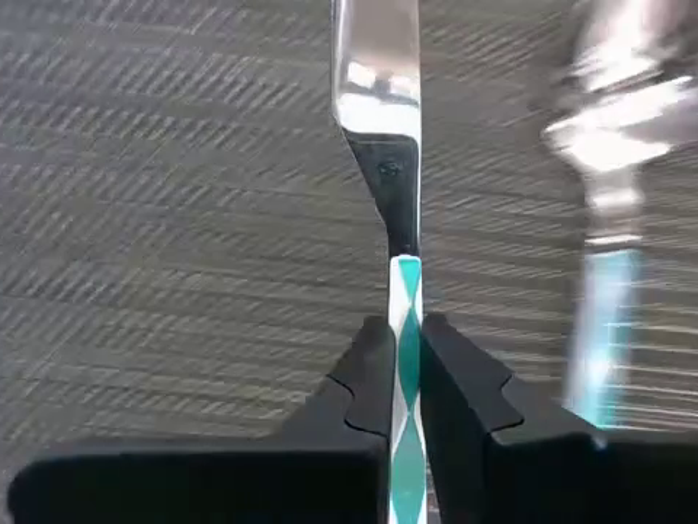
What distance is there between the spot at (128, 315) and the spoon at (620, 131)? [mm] Straight line: 180 mm.
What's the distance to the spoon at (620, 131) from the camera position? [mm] 154 mm, roughly.
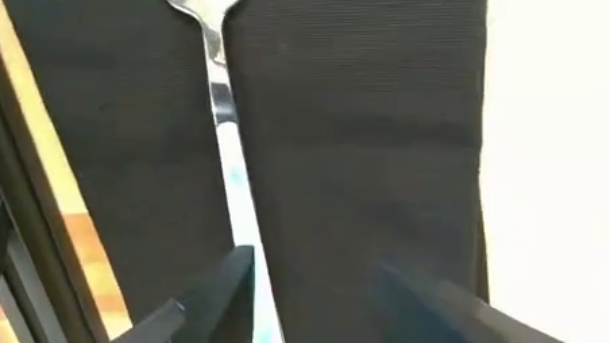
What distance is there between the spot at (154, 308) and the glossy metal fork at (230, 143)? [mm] Straight line: 83 mm.
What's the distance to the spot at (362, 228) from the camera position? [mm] 149 mm, roughly.
